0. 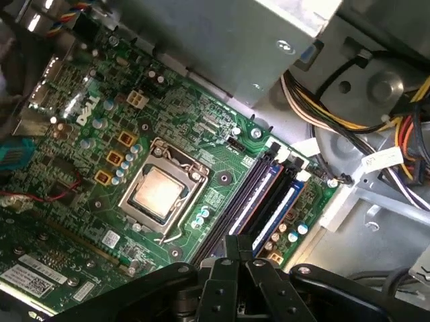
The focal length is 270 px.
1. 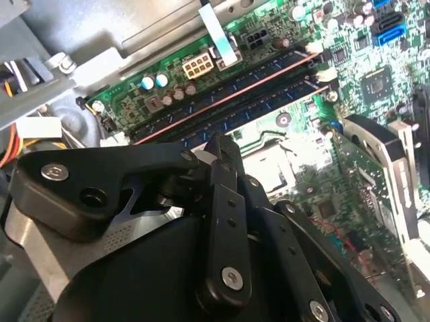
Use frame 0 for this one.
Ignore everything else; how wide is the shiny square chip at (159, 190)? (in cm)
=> About 3.0 cm
